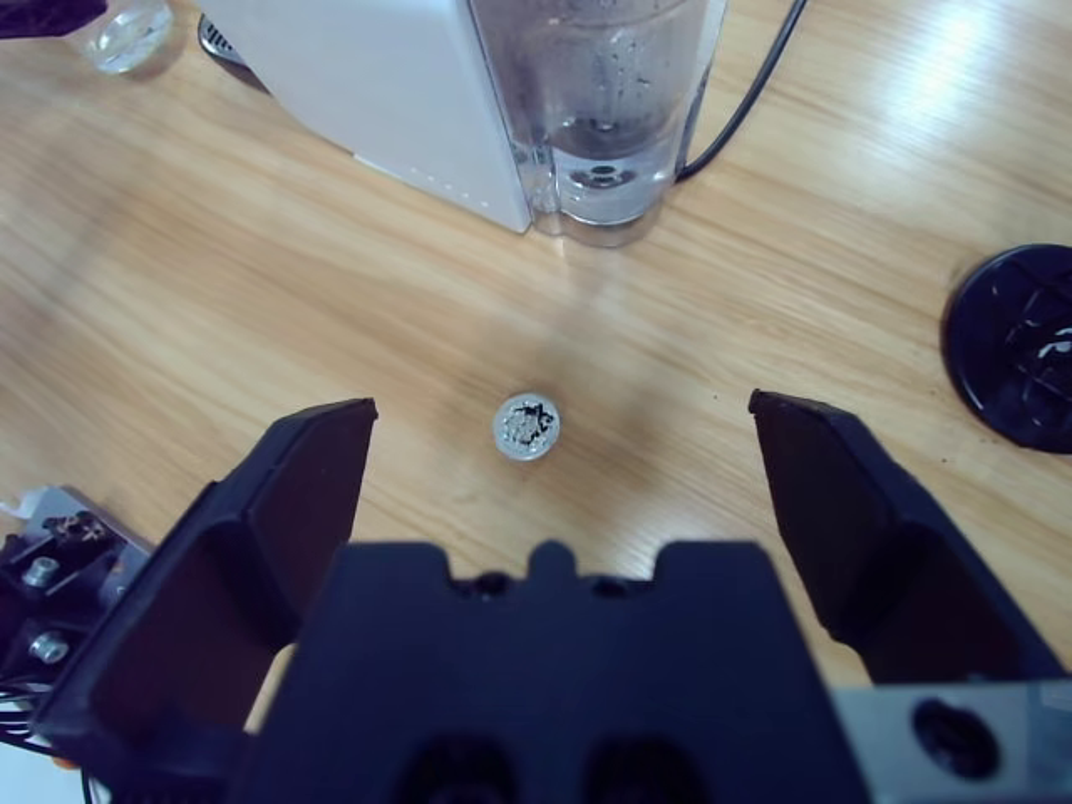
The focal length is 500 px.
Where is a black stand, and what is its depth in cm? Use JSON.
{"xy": [1015, 345], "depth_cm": 24.7}
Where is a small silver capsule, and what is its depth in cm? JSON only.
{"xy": [525, 427], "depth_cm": 25.6}
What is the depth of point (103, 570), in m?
0.283
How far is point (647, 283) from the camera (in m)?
0.283
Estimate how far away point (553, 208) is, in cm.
26.8
